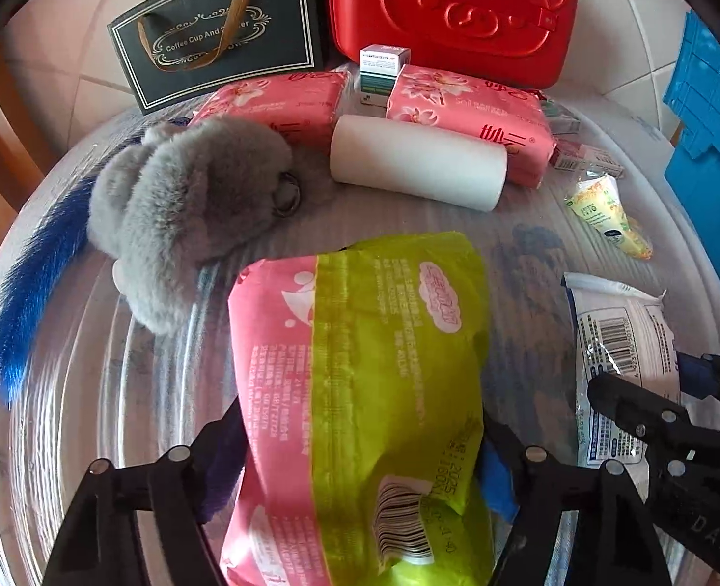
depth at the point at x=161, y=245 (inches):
3.9
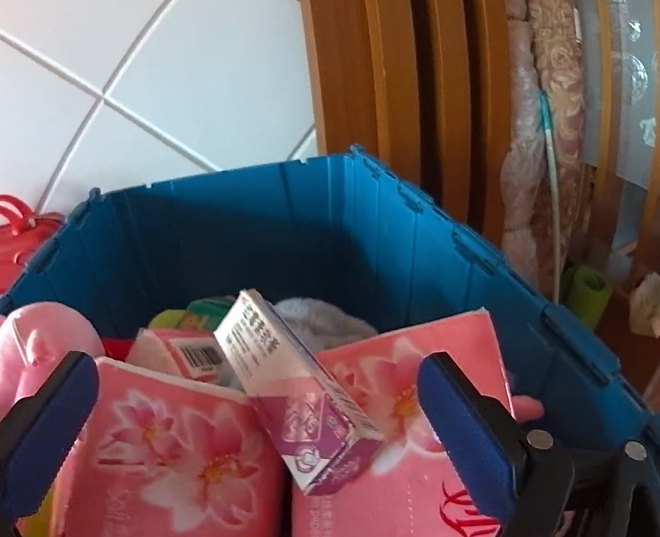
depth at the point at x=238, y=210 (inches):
22.0
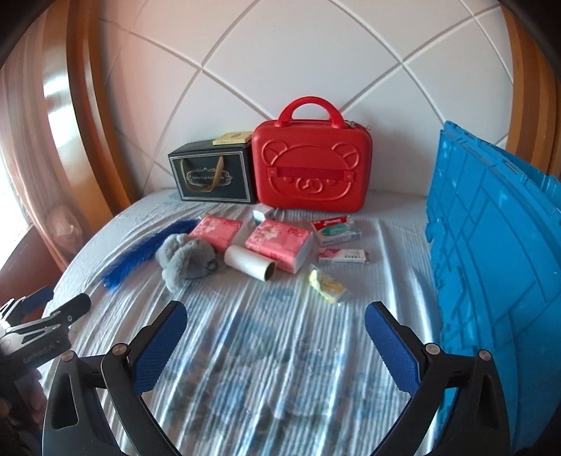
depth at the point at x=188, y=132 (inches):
25.4
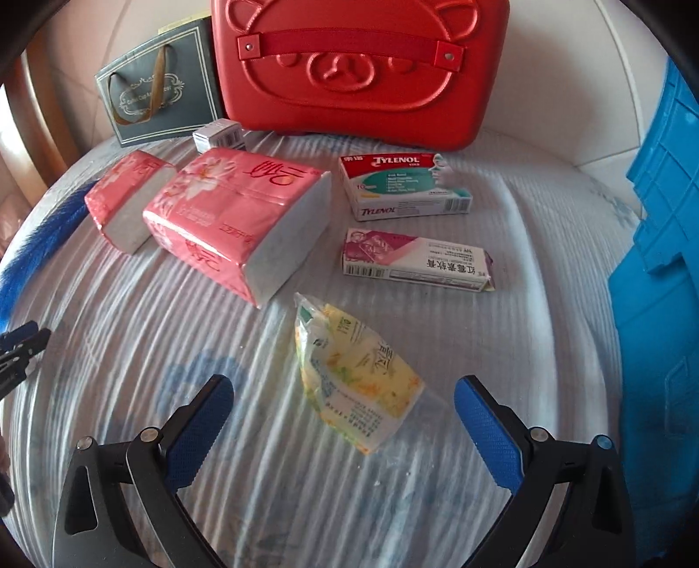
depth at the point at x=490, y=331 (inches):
6.2
